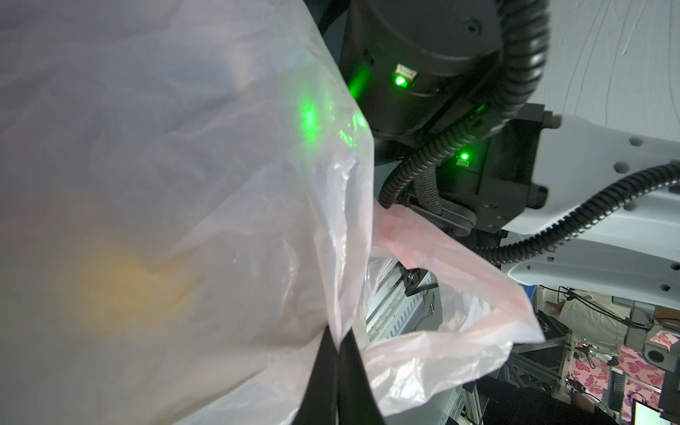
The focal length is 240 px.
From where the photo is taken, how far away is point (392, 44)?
79 mm

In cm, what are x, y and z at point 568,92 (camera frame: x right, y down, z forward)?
(44.4, -20.5, 45.5)

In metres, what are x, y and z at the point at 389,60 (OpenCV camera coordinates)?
(0.019, -0.049, 0.085)

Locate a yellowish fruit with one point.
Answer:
(121, 280)

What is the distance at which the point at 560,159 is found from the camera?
0.119 meters

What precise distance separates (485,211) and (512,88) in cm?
7.1

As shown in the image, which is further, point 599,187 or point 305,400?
point 599,187

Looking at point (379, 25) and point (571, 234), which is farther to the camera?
point (571, 234)

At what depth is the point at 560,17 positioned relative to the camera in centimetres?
41.6

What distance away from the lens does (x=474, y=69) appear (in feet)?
0.263

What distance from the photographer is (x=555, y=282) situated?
0.207 metres

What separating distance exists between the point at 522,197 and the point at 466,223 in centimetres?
3.0

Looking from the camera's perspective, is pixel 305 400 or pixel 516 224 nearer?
pixel 305 400

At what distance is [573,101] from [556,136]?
506 millimetres

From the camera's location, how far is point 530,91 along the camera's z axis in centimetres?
7.9

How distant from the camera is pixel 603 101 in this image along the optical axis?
431mm

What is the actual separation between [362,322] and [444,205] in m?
0.076

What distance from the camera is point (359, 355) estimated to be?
0.080 m
